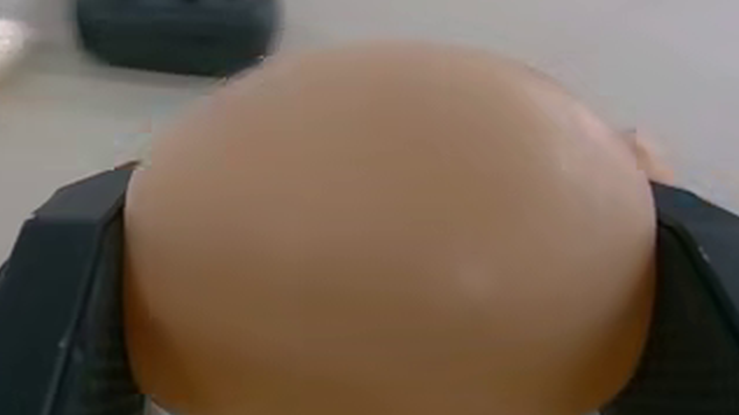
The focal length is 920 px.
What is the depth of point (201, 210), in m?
0.081
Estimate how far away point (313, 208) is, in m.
0.078
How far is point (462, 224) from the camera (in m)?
0.077
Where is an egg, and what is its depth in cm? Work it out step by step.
Pixel: (390, 238)
Endpoints: (127, 263), (653, 263)
Apparent size = 653 - 127 = 526 px
Actual size ≈ 4.6 cm
Depth = focal length · actual size / apparent size = 920 · 4.6 / 526 = 8.0 cm
